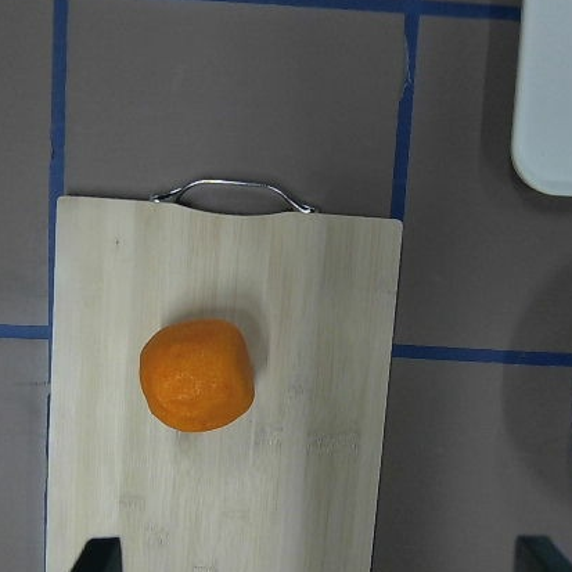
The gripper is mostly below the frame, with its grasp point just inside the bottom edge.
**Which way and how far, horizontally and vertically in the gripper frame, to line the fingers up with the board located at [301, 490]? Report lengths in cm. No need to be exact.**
2 centimeters to the right / 10 centimeters down

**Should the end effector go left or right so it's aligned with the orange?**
left

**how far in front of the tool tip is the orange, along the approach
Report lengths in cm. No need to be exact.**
24 centimeters

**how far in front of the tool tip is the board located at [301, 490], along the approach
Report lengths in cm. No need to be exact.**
30 centimeters

